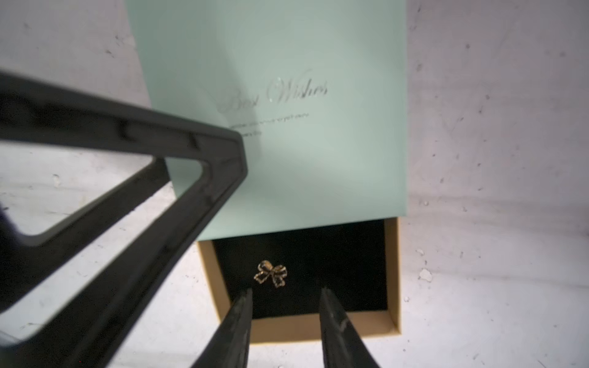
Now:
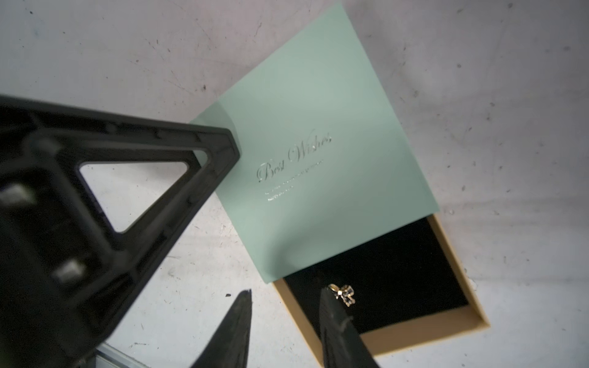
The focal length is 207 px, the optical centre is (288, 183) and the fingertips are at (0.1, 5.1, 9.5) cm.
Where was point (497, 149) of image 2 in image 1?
[481, 145]
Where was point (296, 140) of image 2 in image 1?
[284, 75]
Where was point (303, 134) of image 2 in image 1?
[295, 72]
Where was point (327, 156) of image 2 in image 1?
[315, 111]
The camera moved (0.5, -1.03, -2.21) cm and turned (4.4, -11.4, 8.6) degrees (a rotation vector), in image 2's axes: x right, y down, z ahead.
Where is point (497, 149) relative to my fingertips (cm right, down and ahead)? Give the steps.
Match in image 1: (481, 145)
Lens distortion: small
Without the rotation = (481, 145) rotated by (-4.4, 11.4, -8.6) degrees = (562, 116)
Disparity in x = 562 - 497 = 65 px
Pixels from centre = 562 - 288 = 274 px
Depth = (focal length * move right - pixels from centre * move ahead) / disparity = (207 * 0.5 - 274 * (-2.21)) / 65 = (103.5 - (-605.54)) / 65 = 709.04 / 65 = 10.9 cm
Right of the camera = (x - centre x) * depth / focal length = (497 - 288) * 10.9 / 207 = 11.0 cm
Down from the camera = (y - centre y) * depth / focal length = (149 - 183) * 10.9 / 207 = -1.8 cm
Offset = (right, down, depth) - fingertips = (11.0, -1.8, 10.9) - (0.1, 5.1, 9.5) = (10.9, -6.9, 1.4) cm
If I closed now, would that point be between the fingertips? no
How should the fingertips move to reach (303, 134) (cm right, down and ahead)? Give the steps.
Match in image 1: (295, 72)
Lens distortion: small
Without the rotation = (295, 72) rotated by (-4.4, 11.4, -8.6) degrees = (320, 87)
Disparity in y = 87 - 134 = -47 px
Pixels from centre = 87 - 183 = -96 px
Depth = (focal length * move down - pixels from centre * move ahead) / disparity = (207 * (-1.03) - (-96) * (-2.21)) / (-47) = (-213.21 - 212.16) / (-47) = -425.37 / (-47) = 9.1 cm
Right of the camera = (x - centre x) * depth / focal length = (303 - 288) * 9.1 / 207 = 0.7 cm
Down from the camera = (y - centre y) * depth / focal length = (134 - 183) * 9.1 / 207 = -2.2 cm
Offset = (right, down, depth) - fingertips = (0.7, -2.2, 9.1) - (0.1, 5.1, 9.5) = (0.6, -7.3, -0.4) cm
If I closed now, would that point be between the fingertips? no
